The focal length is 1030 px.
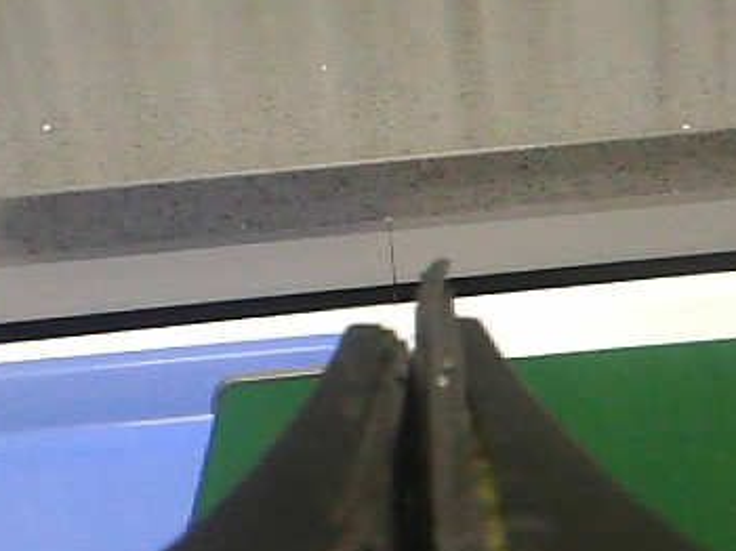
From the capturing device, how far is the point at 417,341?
0.374 ft

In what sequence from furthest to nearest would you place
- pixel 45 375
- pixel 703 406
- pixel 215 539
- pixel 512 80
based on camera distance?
pixel 512 80, pixel 45 375, pixel 703 406, pixel 215 539

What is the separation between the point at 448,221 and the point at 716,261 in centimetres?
16.8

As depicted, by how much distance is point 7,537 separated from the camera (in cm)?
48.9

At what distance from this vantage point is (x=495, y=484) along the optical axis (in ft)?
0.269

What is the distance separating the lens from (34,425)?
55.4cm

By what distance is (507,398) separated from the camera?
0.097 metres

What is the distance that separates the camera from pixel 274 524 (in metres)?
0.079

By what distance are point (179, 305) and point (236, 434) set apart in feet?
0.765

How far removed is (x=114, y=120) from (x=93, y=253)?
0.385ft

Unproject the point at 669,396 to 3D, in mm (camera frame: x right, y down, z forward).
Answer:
(120, 48, 415)

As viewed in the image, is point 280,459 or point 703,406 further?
point 703,406

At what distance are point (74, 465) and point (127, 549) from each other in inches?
2.82

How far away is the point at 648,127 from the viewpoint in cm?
60.3

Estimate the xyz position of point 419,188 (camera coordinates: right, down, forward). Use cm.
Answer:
(3.0, -5.1, 60.2)

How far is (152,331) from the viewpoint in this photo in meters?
0.640

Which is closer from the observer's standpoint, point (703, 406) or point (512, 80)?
point (703, 406)

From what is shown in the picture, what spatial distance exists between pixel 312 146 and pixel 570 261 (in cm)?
17.4

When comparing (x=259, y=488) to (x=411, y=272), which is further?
(x=411, y=272)

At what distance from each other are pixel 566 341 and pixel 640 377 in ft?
0.518

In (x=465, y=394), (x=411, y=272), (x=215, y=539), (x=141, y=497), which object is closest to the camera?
(x=215, y=539)

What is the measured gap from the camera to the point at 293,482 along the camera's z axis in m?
0.084

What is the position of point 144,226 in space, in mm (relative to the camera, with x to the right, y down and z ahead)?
(-131, -29, 611)
